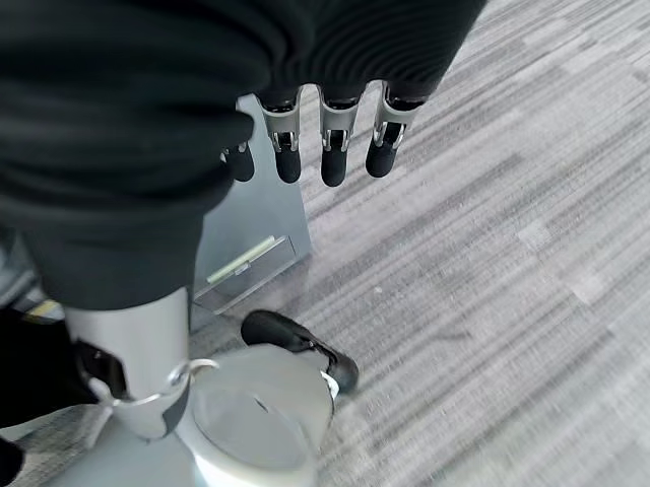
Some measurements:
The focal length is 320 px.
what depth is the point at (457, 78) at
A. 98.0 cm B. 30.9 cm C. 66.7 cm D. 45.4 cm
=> C. 66.7 cm
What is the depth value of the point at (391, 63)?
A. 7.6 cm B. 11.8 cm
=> A. 7.6 cm
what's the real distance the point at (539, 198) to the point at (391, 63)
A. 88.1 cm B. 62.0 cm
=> B. 62.0 cm
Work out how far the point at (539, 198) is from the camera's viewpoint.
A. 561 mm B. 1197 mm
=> A. 561 mm
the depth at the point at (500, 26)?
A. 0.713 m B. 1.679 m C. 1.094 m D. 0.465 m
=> A. 0.713 m
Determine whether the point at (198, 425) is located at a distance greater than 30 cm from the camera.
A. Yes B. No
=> B. No
